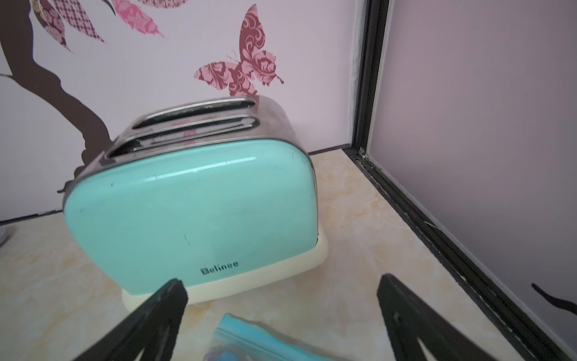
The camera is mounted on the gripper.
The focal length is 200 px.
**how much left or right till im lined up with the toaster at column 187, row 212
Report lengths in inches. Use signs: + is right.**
-4

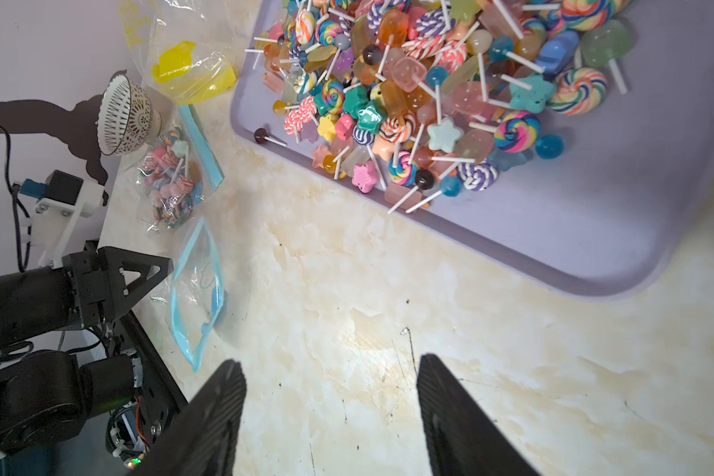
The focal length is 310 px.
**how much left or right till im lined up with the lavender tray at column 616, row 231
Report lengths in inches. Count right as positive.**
+6

